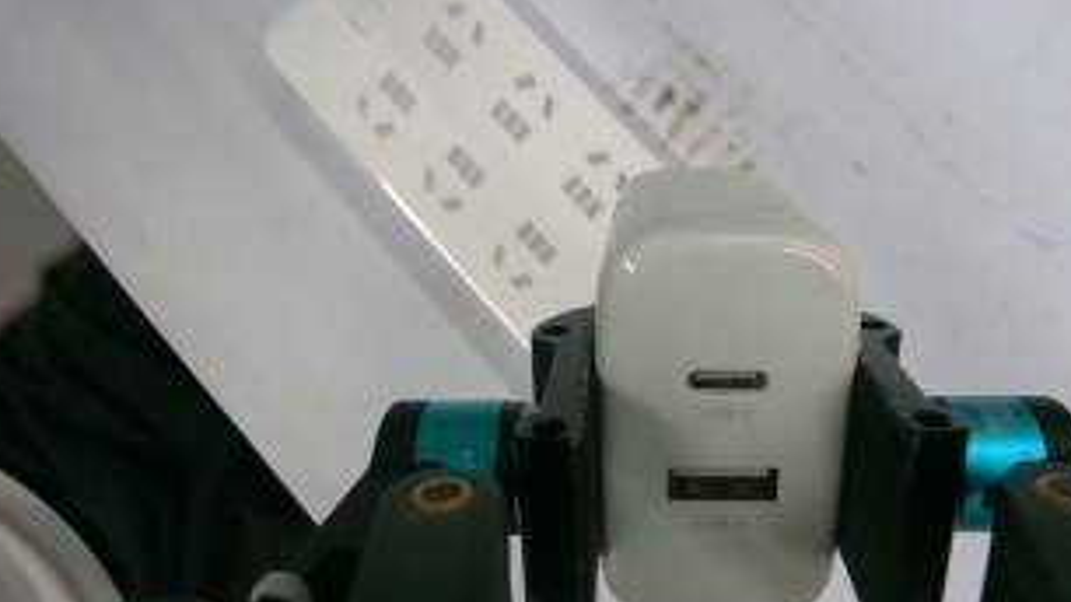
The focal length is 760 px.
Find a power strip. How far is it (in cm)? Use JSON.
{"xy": [463, 110], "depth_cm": 29.9}
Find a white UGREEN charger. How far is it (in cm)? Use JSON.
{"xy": [726, 309], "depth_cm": 9.0}
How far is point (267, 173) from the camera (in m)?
0.343
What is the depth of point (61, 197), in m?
0.360
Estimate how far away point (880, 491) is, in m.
0.088
